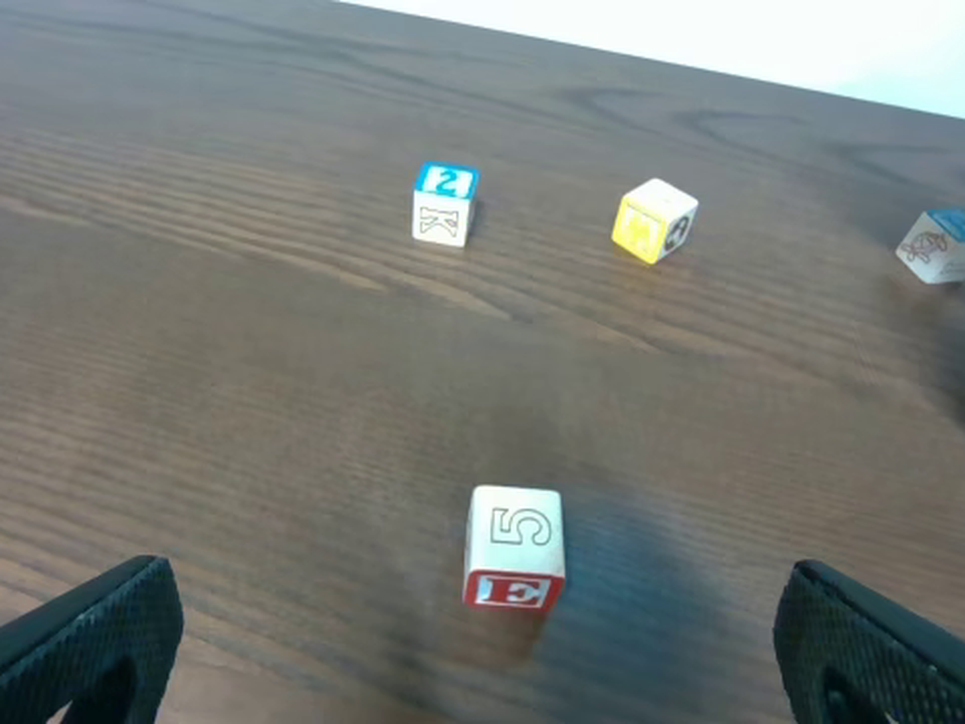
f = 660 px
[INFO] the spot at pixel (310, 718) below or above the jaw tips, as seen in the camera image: Below
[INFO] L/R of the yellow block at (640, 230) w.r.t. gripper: Right
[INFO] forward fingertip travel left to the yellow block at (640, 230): 27.5cm
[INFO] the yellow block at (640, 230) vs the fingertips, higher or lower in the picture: Higher
